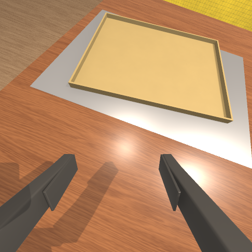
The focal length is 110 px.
Query: Can you tell how far the tray at [155, 68] is from the camera, in millimeters? A rough figure will do.
Result: 260 mm
Query: Tell me: point [92, 83] or point [114, 198], which is nearer the camera?
Result: point [114, 198]
Query: What's the straight distance from point [142, 102] over to the tray at [155, 68], in millimeters? A rough figure will do.
Result: 103 mm
Query: I want to know how far point [164, 55] is from the camera. I need it in millimeters. A rough figure will do.
Result: 281 mm
Query: Figure out whether point [232, 20] or point [170, 25] is nearer the camera.
Result: point [170, 25]
Query: distance from camera to point [142, 102], in millimeters? A rough figure will do.
Result: 216 mm
